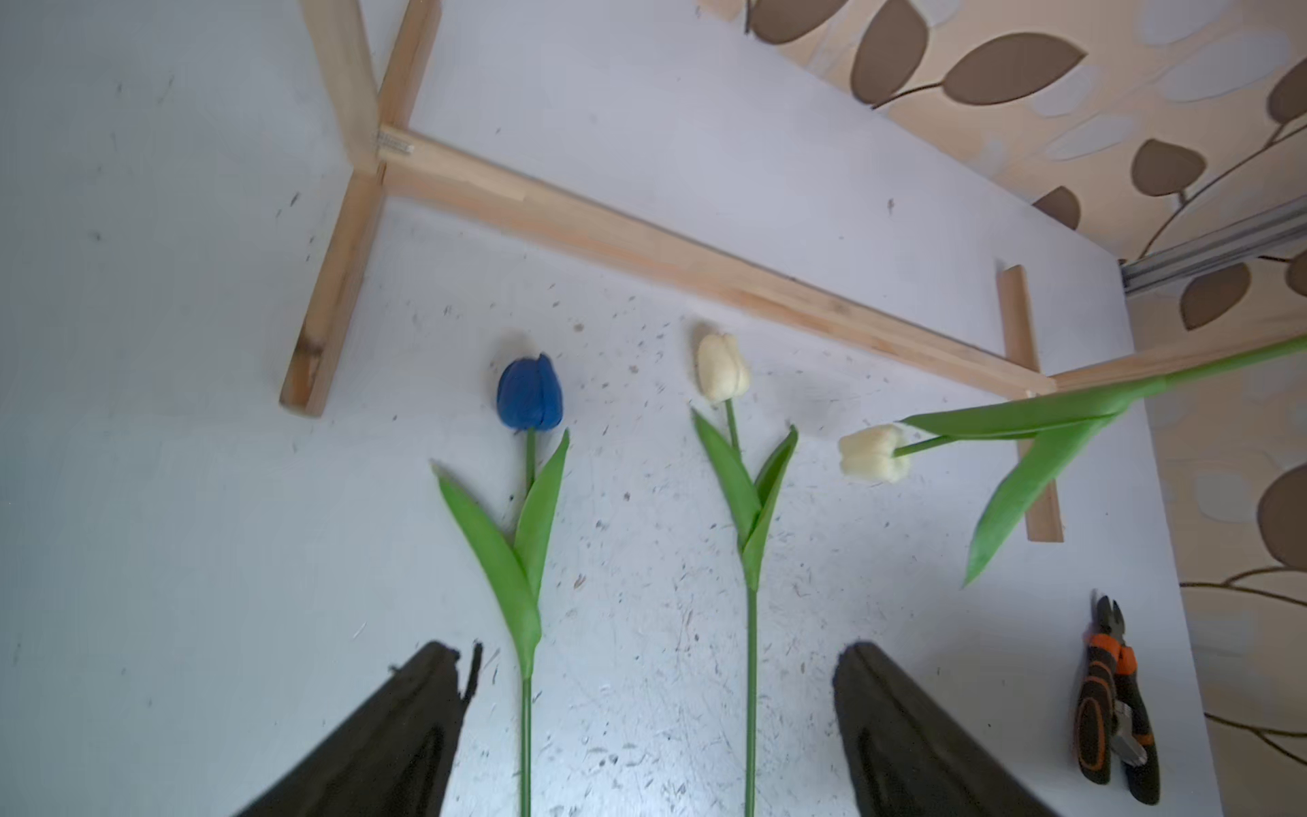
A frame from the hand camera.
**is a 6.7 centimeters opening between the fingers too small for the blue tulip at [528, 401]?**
no

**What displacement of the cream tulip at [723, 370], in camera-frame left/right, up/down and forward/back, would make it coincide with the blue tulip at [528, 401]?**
left 12 centimeters, then down 2 centimeters, then back 5 centimeters

